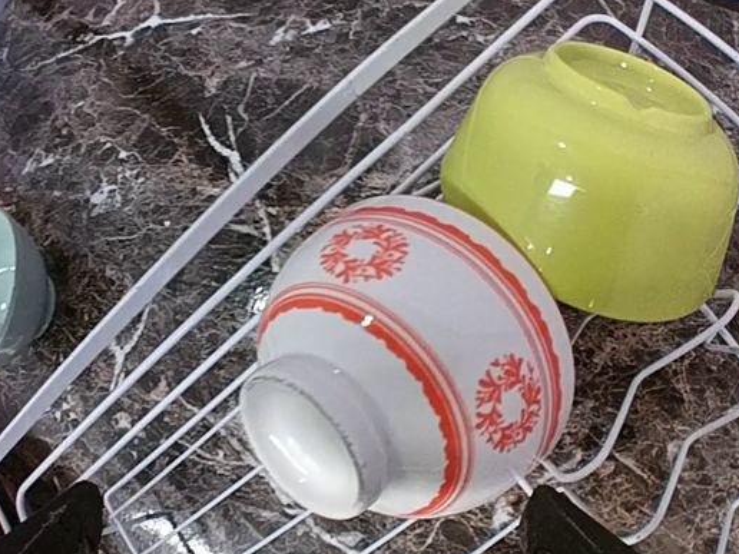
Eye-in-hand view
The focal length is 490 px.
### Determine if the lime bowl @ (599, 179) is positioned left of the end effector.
Nope.

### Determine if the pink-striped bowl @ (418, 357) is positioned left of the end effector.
Nope.

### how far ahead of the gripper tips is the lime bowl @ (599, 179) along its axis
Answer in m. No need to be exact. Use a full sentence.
The axial distance from the jaws to the lime bowl @ (599, 179) is 0.05 m.

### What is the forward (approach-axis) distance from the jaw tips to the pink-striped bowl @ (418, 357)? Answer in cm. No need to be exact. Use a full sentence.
Only counting the approach direction, the pink-striped bowl @ (418, 357) is forward of the fingertip plane by 3 cm.

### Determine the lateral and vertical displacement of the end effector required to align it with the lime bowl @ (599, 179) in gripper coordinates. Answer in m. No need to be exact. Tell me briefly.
Move 0.08 m to the right and 0.06 m up.

